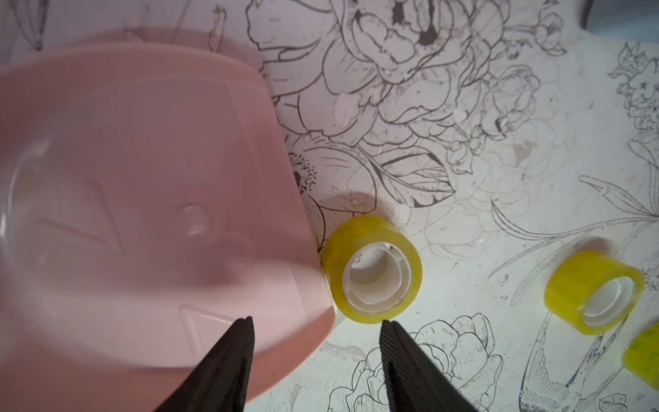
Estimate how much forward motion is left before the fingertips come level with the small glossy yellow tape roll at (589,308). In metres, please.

Around 0.034m forward.

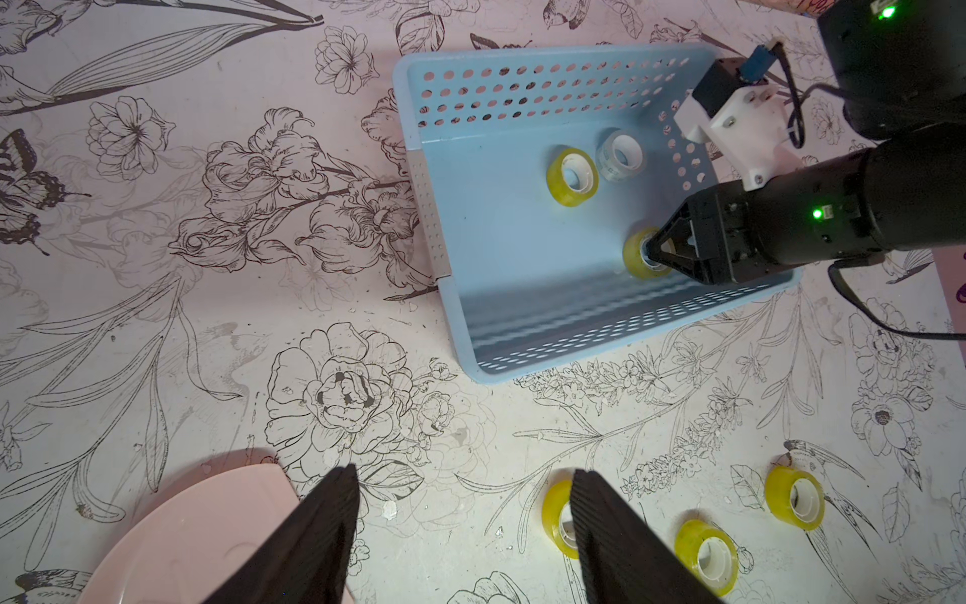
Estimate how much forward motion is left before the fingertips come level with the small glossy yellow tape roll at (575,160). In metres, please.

Around 0.277m forward.

